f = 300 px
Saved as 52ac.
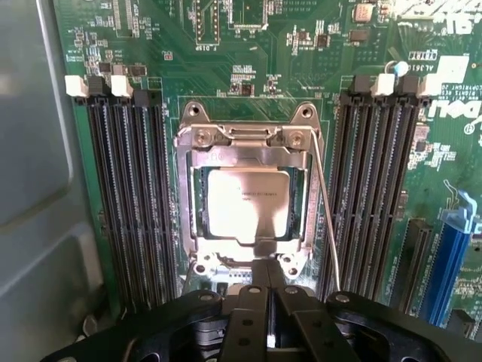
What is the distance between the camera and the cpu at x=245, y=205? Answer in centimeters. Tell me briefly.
It's 15.7cm away.
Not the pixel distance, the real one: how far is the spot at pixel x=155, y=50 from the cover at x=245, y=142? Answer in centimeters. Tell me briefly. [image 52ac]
Approximately 6.1cm.
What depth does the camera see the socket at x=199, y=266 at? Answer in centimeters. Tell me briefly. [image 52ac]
18.0cm from the camera.
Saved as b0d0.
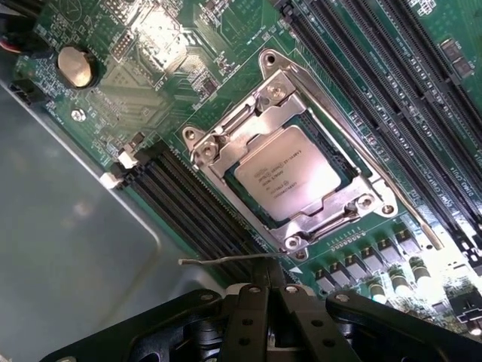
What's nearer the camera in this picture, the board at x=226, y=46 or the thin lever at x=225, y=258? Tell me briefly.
The board is the nearer one.
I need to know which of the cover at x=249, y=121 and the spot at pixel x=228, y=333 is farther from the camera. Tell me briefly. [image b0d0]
The cover at x=249, y=121 is farther.
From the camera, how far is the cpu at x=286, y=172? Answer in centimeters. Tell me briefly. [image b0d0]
Maybe 14.7cm.
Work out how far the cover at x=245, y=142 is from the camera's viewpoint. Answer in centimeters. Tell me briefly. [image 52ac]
It's about 14.7cm away.
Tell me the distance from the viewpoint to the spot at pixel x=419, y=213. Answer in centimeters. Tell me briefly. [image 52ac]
It's about 16.4cm away.
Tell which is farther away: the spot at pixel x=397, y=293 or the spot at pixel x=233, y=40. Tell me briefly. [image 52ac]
Farther: the spot at pixel x=397, y=293
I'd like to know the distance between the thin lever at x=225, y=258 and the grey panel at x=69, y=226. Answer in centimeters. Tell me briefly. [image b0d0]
About 9.1cm, straight-line.
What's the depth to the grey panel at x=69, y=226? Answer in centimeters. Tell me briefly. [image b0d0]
The grey panel at x=69, y=226 sits about 15.2cm away.
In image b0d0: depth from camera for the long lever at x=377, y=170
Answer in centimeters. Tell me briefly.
The depth is 14.1cm.
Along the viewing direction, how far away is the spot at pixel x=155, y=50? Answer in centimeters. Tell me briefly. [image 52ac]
The camera is 13.9cm from the spot at pixel x=155, y=50.
